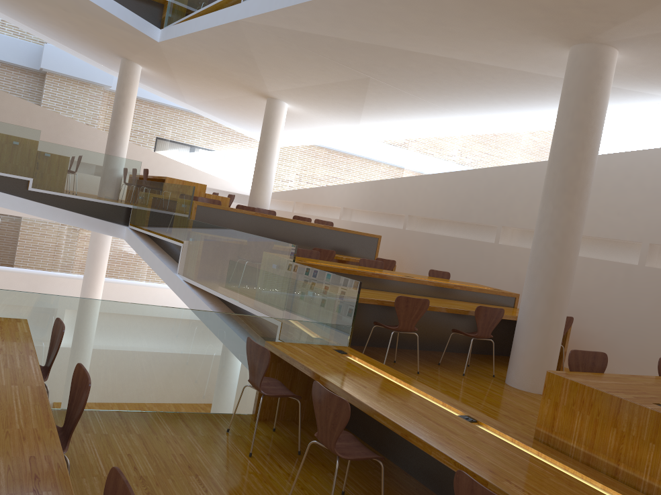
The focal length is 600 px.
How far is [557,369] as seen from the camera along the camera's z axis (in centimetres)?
684

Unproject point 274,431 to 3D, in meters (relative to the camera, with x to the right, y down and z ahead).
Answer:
(-0.41, 1.34, 4.35)

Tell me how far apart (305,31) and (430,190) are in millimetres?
3796

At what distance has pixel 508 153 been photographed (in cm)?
882

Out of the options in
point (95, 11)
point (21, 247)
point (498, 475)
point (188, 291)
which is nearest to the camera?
point (498, 475)

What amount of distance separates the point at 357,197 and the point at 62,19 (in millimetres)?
6571

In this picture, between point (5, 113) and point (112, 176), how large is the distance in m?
4.86

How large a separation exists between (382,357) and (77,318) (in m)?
2.99

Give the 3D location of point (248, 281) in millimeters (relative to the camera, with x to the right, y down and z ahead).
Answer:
(-896, 369, 6479)

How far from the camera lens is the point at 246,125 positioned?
1523 cm

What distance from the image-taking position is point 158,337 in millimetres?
4237

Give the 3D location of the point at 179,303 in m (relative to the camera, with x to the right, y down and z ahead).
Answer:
(-3.92, 1.45, 15.39)

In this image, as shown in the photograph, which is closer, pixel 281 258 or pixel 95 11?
pixel 281 258

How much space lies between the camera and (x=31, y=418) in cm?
229

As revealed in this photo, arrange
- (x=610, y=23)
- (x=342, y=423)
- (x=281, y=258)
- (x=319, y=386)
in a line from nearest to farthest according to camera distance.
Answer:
1. (x=342, y=423)
2. (x=319, y=386)
3. (x=610, y=23)
4. (x=281, y=258)

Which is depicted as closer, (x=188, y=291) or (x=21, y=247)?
(x=188, y=291)

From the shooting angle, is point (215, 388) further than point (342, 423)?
Yes

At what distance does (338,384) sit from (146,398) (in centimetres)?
151

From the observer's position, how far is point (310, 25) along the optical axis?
699cm

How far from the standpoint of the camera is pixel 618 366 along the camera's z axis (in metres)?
6.78

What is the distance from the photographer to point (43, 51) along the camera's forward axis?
1337 cm

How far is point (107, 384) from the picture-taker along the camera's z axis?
4.12 m

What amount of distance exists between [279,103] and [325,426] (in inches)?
365
